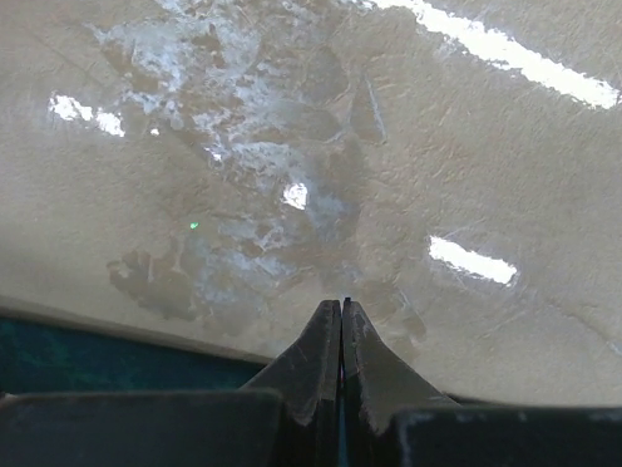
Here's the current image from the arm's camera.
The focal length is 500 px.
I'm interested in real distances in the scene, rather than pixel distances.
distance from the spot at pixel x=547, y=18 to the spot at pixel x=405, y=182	3 inches.
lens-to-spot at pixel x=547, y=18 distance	6 inches.
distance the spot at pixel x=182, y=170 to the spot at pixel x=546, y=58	5 inches.
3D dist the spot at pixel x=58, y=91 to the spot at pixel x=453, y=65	5 inches.
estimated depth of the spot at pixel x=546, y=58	6 inches.
